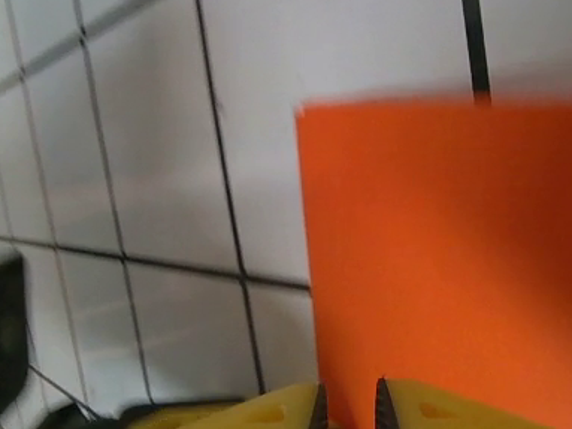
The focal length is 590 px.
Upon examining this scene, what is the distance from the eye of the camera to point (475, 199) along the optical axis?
0.119 metres

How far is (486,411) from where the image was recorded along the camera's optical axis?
0.075m

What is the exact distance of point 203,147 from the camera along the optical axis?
20.1cm

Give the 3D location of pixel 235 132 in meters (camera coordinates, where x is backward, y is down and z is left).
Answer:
(-0.185, -0.026, 0.015)

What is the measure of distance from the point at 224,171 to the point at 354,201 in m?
0.060

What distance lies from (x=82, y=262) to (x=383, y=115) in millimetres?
234

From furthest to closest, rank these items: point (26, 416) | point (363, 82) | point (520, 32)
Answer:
point (26, 416) → point (363, 82) → point (520, 32)

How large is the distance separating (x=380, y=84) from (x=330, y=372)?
0.277 ft

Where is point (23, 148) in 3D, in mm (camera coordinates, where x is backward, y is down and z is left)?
(-370, -40, 158)

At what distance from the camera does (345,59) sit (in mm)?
140

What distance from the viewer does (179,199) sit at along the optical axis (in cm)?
22.2

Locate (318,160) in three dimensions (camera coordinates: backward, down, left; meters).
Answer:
(-0.156, -0.014, -0.009)

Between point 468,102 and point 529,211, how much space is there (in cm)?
2.5

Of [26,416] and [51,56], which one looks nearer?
[51,56]

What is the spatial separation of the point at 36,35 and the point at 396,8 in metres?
0.246

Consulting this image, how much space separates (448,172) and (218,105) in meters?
0.090

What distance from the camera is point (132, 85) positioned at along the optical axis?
0.771 ft

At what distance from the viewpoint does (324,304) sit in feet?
0.545

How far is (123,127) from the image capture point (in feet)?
0.821

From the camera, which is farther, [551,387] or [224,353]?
[224,353]

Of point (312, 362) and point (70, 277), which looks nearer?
point (312, 362)

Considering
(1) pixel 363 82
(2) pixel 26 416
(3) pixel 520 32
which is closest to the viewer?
(3) pixel 520 32

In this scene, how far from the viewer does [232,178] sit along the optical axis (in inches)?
7.54
